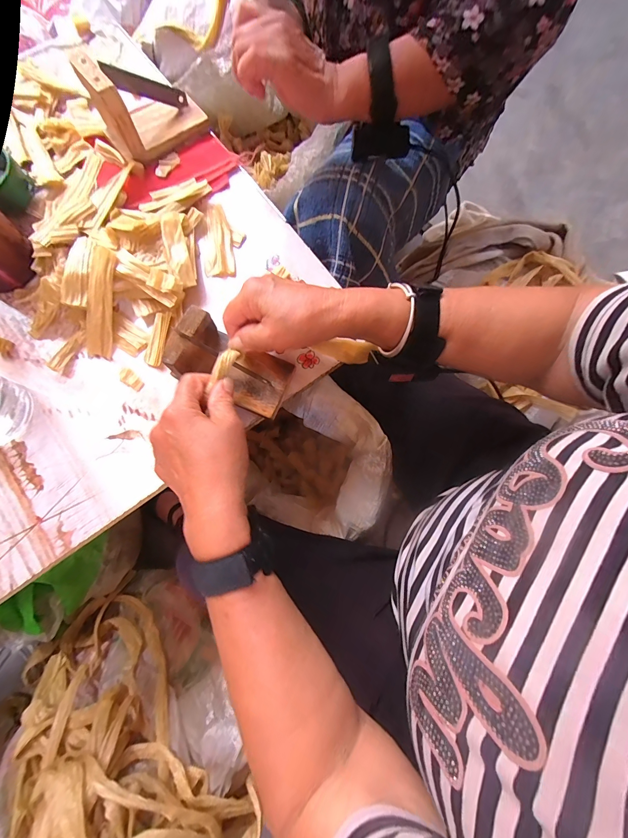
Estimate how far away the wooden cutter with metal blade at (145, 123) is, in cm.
36.2
